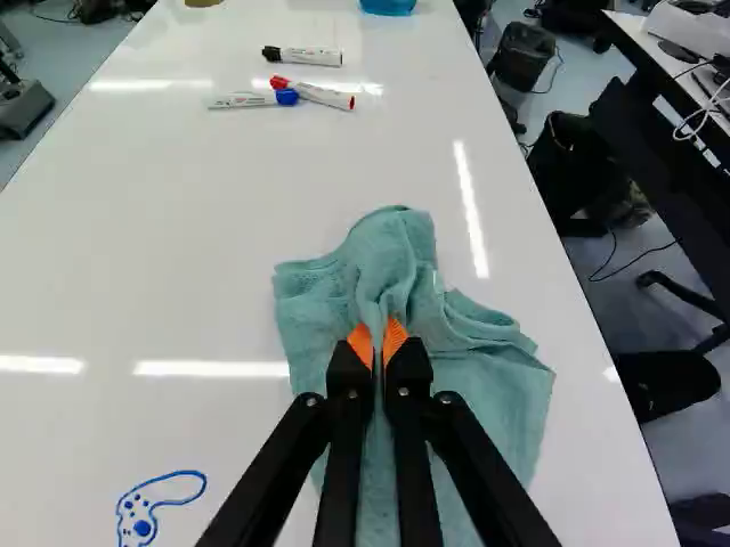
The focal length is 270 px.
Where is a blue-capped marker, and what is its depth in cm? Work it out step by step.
Pixel: (285, 97)
Edges: (211, 100), (297, 96)
Span in pixels = sqrt((297 - 211)**2 + (100 - 96)**2) = 86 px
Physical span ~ 11.6 cm
Depth = focal length * physical span / span in pixels = 270 * 11.6 / 86 = 36.4 cm
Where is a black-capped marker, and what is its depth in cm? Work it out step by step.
Pixel: (310, 56)
Edges: (262, 52), (341, 58)
Span in pixels = sqrt((341 - 262)**2 + (58 - 52)**2) = 79 px
Physical span ~ 11.8 cm
Depth = focal length * physical span / span in pixels = 270 * 11.8 / 79 = 40.3 cm
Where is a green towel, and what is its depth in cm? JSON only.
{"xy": [381, 274], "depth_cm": 17.7}
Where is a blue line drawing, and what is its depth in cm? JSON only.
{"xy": [135, 507], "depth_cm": 16.4}
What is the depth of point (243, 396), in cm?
19.9
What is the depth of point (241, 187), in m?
0.29
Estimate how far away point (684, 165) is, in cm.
49.0
